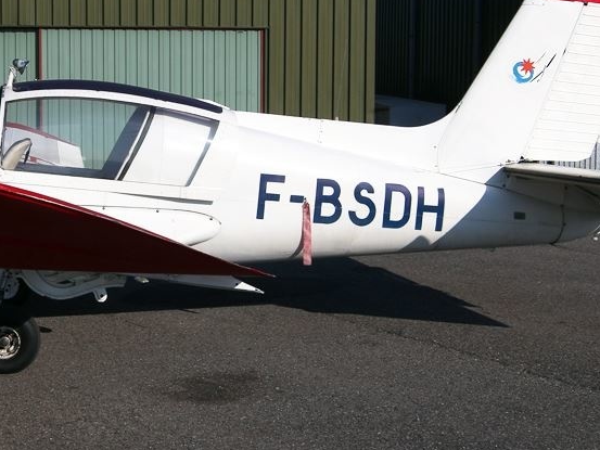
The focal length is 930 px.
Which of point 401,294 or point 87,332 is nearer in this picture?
point 87,332

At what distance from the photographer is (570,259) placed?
379 inches

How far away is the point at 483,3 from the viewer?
23.0 m

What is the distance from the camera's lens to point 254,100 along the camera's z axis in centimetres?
1514

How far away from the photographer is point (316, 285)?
8076 mm

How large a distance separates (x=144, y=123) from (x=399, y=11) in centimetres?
2557

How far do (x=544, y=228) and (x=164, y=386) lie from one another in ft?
9.47

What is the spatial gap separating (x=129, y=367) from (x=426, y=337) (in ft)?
6.71

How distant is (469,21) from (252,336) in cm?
1892

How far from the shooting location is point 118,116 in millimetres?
5529

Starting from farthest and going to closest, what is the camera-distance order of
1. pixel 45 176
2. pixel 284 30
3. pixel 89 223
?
pixel 284 30 > pixel 45 176 > pixel 89 223

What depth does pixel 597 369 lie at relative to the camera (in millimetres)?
5696

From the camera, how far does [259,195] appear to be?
5833 millimetres

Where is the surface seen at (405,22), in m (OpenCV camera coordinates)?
(3.24, -6.34, 29.48)

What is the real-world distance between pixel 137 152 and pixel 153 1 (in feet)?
31.7

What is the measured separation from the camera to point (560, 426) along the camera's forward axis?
15.3 feet

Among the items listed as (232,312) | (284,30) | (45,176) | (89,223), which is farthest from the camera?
(284,30)

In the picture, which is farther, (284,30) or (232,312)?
(284,30)

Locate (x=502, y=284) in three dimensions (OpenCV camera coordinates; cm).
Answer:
(171, 50, 826)

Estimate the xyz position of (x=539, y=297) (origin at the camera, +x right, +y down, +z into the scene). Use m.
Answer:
(1.87, 0.57, 7.71)

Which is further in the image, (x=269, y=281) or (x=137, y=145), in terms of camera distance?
(x=269, y=281)

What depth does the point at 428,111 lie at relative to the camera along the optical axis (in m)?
24.9

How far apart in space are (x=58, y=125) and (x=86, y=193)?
1.47ft
